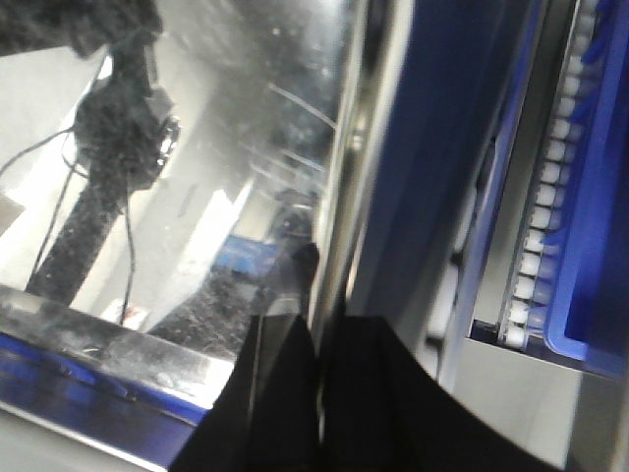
measured distance the tray at column 225, row 147 to point column 196, row 355: 0.086 meters
the tray at column 225, row 147 depth estimate: 0.193 meters
distance between point column 50, row 164 and point column 158, row 274: 0.066 meters
